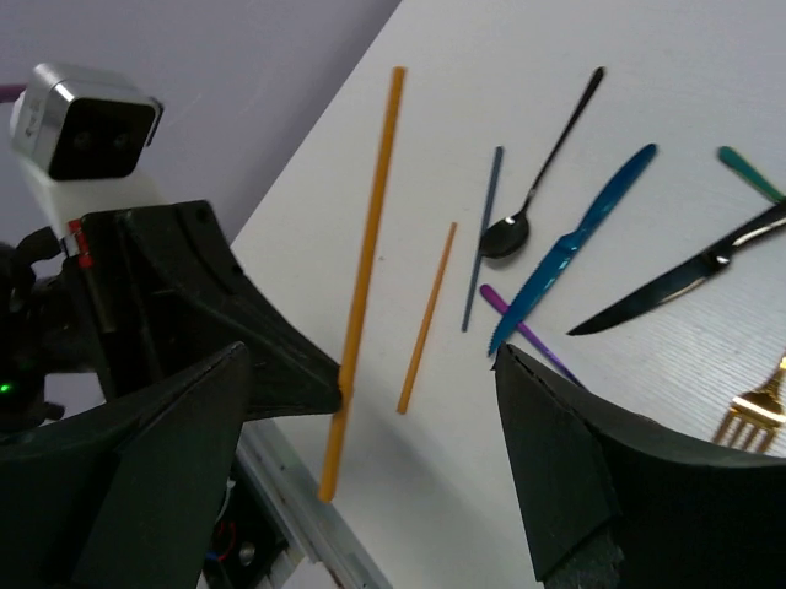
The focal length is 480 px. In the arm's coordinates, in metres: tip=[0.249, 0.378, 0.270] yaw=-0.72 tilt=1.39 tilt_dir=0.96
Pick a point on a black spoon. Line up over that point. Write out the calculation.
Black spoon: pixel (507, 234)
Going straight down, the gripper lands at: (576, 462)
Offset right in the picture ≈ -0.022 m
Offset up in the picture ≈ 0.189 m
Picture right, in the arm's axes = (cos(yaw), sin(yaw)) = (cos(-0.72), sin(-0.72)) = (0.752, -0.659)
Picture up, in the arm's axes = (-sin(yaw), cos(yaw)) = (0.659, 0.752)
Move = offset right · picture right + offset up · picture up = -0.022 · (0.752, -0.659) + 0.189 · (0.659, 0.752) = (0.108, 0.157) m
New position = tip + move = (0.249, 0.378) + (0.108, 0.157) = (0.357, 0.535) m
Distance to move = √(0.108² + 0.157²) = 0.191 m
Lined up before moving (within 0.02 m)? 0.191 ≥ 0.02, so no
